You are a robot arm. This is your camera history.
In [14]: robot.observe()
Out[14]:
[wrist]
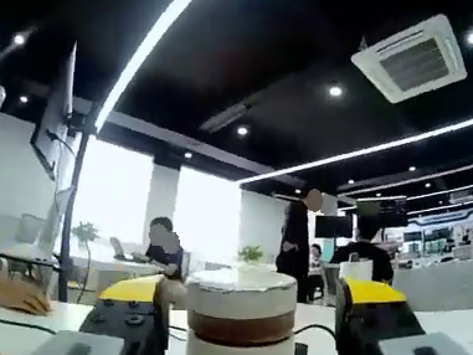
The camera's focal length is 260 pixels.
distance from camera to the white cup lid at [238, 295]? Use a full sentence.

In camera coordinates, the white cup lid at [238, 295] has a depth of 0.3 ft.

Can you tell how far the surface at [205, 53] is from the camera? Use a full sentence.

The distance between the lens and the surface at [205, 53] is 8.5 ft.

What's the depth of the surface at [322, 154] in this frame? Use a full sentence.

Along the camera's viewing axis, the surface at [322, 154] is 15.2 ft out.

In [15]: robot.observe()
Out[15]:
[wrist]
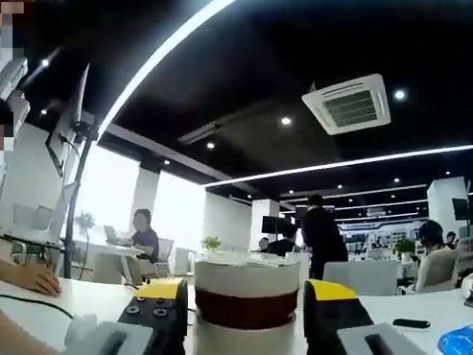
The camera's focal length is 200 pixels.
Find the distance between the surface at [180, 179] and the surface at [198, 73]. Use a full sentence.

The straight-line distance between the surface at [180, 179] and the surface at [198, 73] is 11.3 ft.

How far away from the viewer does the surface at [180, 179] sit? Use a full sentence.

From the look of it, the surface at [180, 179] is 17.6 ft from the camera.

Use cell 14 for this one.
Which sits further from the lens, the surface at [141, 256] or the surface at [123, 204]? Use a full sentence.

Of the surface at [123, 204] and the surface at [141, 256], the more distant from the viewpoint is the surface at [123, 204].

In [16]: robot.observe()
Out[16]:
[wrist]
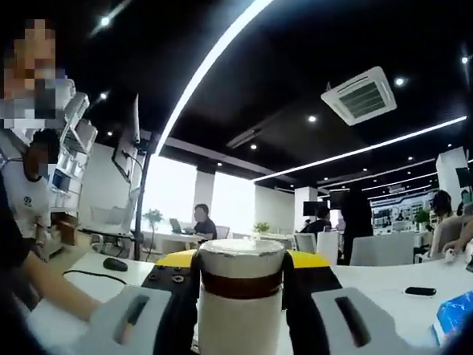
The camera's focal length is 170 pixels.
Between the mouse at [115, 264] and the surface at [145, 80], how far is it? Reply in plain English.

Straight-line distance, the surface at [145, 80] to the mouse at [115, 264]: 9.0 ft.

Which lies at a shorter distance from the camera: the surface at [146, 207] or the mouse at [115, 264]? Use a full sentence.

Looking at the surface at [146, 207] and the mouse at [115, 264], what sits nearer the lens is the mouse at [115, 264].

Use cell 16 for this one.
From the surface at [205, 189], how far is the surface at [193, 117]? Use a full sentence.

The surface at [205, 189] and the surface at [193, 117] are 7.6 ft apart.

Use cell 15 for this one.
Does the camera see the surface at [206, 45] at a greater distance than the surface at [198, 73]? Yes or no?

no

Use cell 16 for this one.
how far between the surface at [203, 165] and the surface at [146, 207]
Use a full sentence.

The segment joining the surface at [203, 165] and the surface at [146, 207] has a length of 7.0 ft.

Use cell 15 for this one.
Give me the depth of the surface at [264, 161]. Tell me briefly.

The camera depth at the surface at [264, 161] is 14.9 ft.

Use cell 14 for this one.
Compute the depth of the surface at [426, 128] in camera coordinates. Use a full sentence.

Seen from the camera, the surface at [426, 128] lies at a depth of 10.8 ft.

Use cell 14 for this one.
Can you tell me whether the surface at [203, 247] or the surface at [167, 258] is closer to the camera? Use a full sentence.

Comparing the surface at [203, 247] with the surface at [167, 258], the nearer to the camera is the surface at [167, 258].

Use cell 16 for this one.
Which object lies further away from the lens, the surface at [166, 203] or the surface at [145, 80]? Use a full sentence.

Ranking the surface at [166, 203] and the surface at [145, 80] by depth, the farther comes out as the surface at [166, 203].

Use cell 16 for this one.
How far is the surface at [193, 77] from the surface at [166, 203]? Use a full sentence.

The surface at [166, 203] lies at a distance from the surface at [193, 77] of about 10.8 ft.

